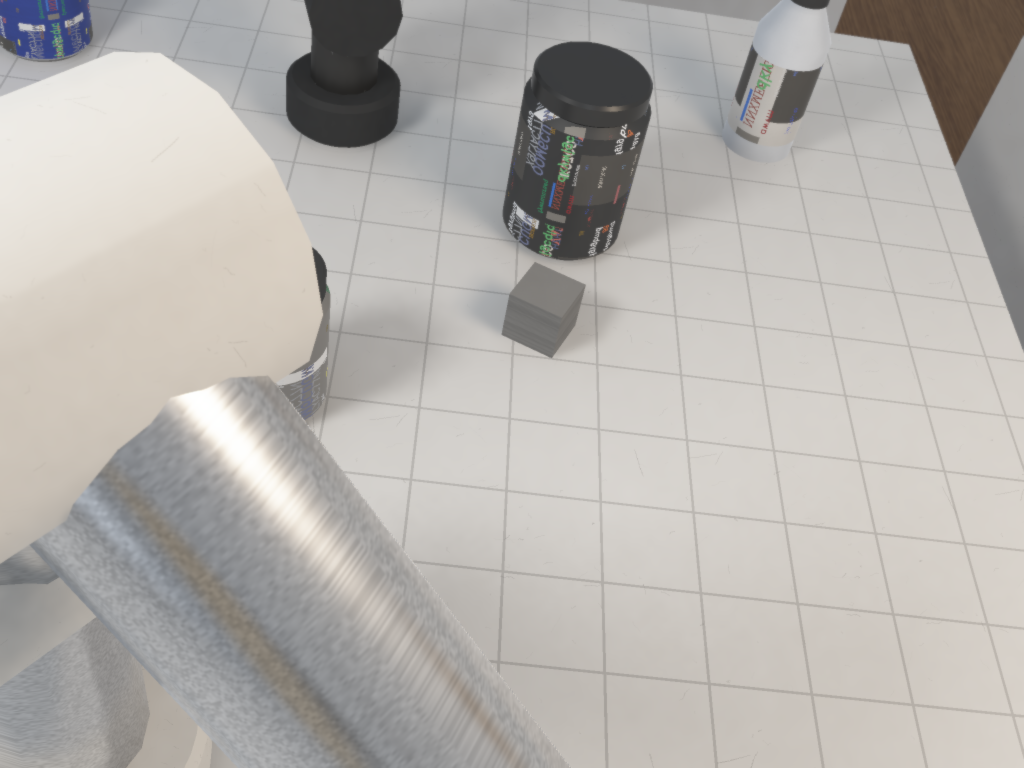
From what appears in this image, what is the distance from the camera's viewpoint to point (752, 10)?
1268 mm

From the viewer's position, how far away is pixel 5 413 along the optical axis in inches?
8.56

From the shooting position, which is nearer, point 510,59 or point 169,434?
point 169,434

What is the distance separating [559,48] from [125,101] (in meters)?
0.506

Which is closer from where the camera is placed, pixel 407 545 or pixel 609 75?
pixel 407 545

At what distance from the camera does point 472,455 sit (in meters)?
0.649

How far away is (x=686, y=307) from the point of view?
75.9cm

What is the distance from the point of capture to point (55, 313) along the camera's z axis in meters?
0.224

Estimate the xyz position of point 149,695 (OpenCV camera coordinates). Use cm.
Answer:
(-15.2, 13.1, 49.1)

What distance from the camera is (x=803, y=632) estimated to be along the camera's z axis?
0.602m

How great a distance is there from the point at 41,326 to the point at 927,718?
49.6cm

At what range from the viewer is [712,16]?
1.021 m

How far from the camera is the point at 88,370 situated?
0.748ft

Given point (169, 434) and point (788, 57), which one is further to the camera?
point (788, 57)

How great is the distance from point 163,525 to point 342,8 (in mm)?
562

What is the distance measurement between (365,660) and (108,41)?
720mm

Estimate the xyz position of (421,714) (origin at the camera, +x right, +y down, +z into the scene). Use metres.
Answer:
(-0.022, 0.081, 0.285)

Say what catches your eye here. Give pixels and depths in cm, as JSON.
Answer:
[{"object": "cube", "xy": [543, 309], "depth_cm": 68.7}]
